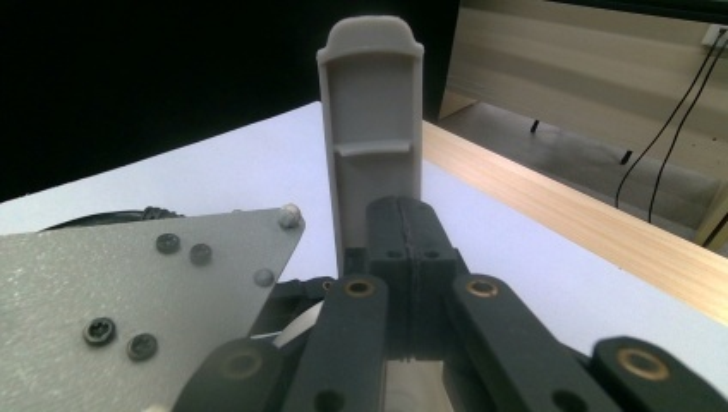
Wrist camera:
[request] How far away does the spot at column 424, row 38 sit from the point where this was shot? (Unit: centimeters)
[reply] about 104.0 centimeters
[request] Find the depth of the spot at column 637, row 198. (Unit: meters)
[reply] about 1.356 meters
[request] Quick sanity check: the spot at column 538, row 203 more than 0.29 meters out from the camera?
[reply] yes
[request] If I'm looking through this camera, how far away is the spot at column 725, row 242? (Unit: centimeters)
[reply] about 113.3 centimeters
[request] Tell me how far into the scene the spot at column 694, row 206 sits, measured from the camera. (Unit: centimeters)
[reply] about 131.1 centimeters
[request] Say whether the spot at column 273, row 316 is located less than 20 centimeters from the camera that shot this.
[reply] yes
